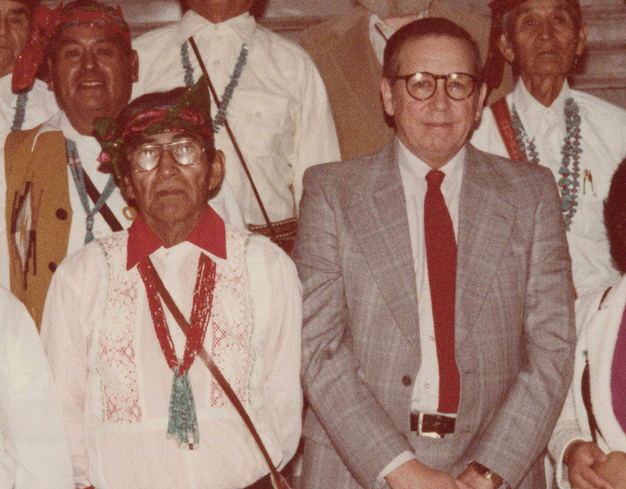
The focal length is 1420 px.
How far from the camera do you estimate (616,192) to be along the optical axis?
3512mm

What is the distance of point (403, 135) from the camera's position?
11.8 ft

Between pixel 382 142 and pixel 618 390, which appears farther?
pixel 382 142

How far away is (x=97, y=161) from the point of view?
13.6 feet

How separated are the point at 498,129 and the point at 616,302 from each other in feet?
3.50

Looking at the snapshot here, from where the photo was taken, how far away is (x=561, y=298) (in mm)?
3529

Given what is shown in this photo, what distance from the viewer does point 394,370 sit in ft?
11.3

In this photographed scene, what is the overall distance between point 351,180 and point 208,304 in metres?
0.48

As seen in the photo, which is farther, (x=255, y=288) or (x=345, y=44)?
(x=345, y=44)

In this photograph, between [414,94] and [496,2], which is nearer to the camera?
[414,94]

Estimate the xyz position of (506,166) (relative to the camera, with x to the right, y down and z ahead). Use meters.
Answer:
(0.49, -0.20, 3.64)

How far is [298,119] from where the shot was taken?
4537 millimetres

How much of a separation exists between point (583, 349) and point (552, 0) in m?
1.35

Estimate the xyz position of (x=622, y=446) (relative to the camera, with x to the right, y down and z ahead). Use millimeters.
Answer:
(734, 480, 3408)

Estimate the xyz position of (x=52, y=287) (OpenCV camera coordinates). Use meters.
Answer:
(-0.65, 0.11, 3.51)

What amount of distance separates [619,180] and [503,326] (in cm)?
46

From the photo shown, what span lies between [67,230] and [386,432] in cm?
123

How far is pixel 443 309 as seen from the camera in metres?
3.49

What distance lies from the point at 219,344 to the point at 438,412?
0.56 m

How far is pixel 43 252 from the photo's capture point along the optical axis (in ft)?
13.3

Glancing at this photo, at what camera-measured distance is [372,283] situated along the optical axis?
3.49 meters
